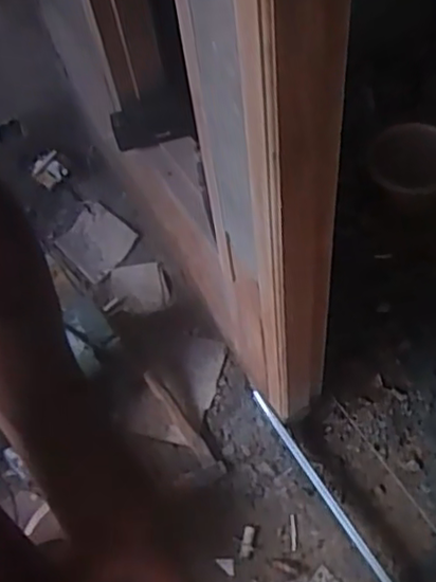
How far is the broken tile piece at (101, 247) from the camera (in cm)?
168.7
